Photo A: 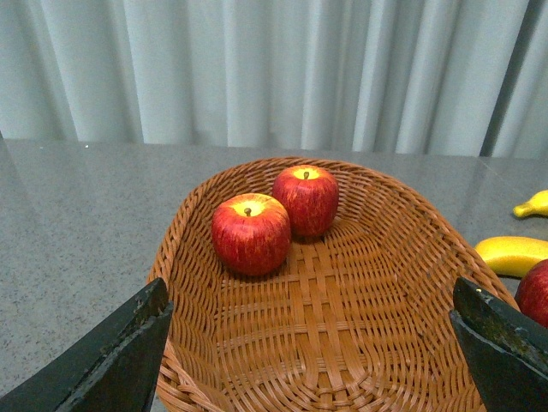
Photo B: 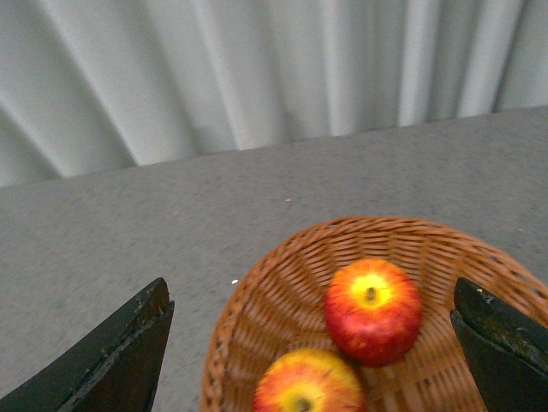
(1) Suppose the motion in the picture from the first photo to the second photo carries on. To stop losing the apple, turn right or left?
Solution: right
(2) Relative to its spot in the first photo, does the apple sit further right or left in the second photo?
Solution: right
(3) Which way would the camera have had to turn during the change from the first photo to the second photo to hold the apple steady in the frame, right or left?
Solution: right
